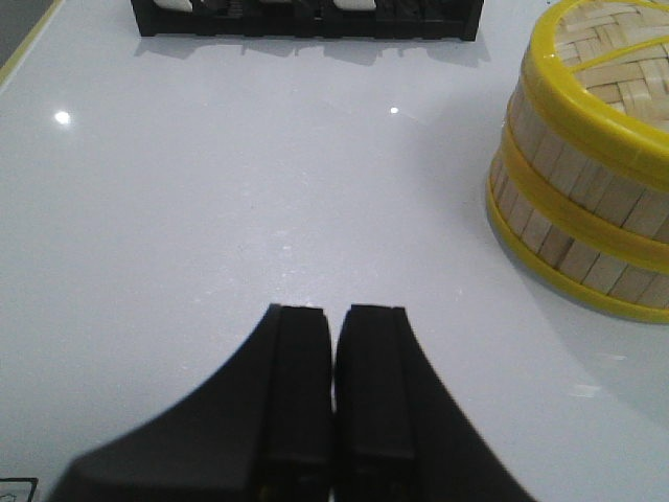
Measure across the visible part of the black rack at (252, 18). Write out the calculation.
Physical size: about 39.8 cm
Edge pixels: (137, 20), (478, 20)
Apparent size = 478 - 137 = 341 px
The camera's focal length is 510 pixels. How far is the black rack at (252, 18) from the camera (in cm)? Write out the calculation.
Depth = focal length * physical size / apparent size = 510 * 39.8 / 341 = 59.5 cm
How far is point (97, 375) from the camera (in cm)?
33.1
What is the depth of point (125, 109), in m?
0.52
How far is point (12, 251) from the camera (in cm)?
39.8
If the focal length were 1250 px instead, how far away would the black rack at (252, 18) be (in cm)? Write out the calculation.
Depth = focal length * physical size / apparent size = 1250 * 39.8 / 341 = 145.9 cm
